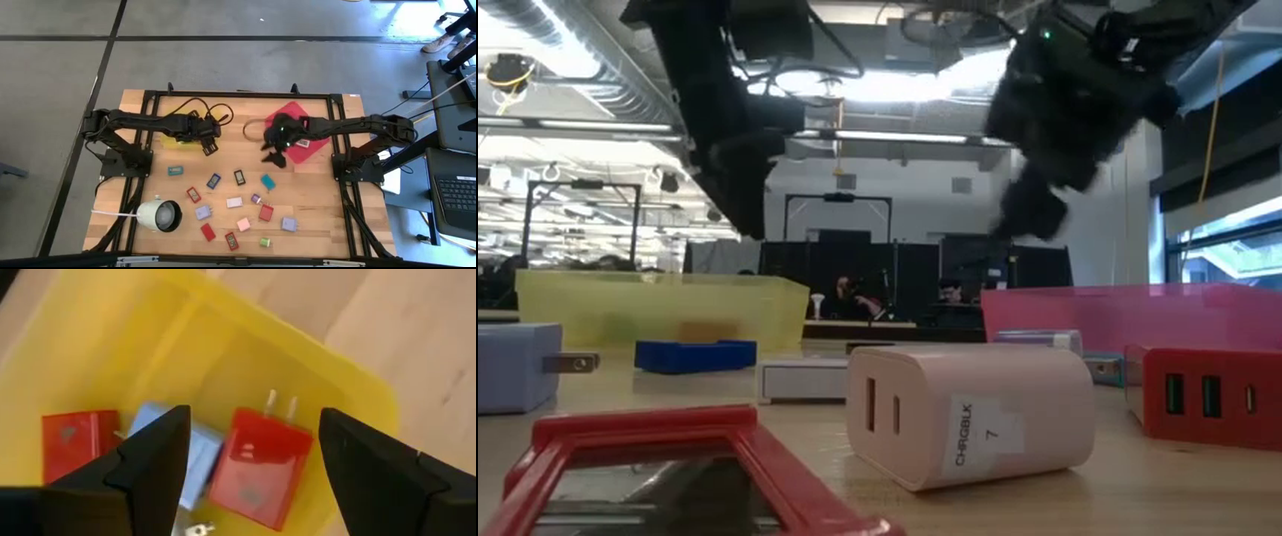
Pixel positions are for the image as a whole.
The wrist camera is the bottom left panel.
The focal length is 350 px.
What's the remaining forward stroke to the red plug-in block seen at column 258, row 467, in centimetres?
5.9 cm.
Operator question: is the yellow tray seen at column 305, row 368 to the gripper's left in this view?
No.
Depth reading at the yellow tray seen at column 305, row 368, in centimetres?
21.4 cm.
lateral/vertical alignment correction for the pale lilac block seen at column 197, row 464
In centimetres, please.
Left by 2.4 cm / down by 6.6 cm.
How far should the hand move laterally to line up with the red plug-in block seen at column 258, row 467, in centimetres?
Right by 1.0 cm.
